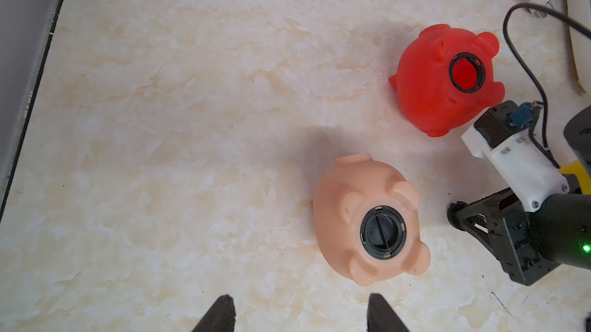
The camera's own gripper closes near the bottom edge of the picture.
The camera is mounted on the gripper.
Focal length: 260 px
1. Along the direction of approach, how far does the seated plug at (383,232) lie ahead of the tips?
About 11.6 cm.
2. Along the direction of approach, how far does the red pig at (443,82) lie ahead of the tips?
About 22.7 cm.
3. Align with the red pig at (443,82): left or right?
Right.
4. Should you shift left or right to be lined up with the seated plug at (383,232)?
Right.
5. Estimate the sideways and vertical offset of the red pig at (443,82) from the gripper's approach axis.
15.9 cm right, 3.8 cm up.
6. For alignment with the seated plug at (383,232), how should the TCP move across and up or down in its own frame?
7.6 cm right, 6.4 cm down.
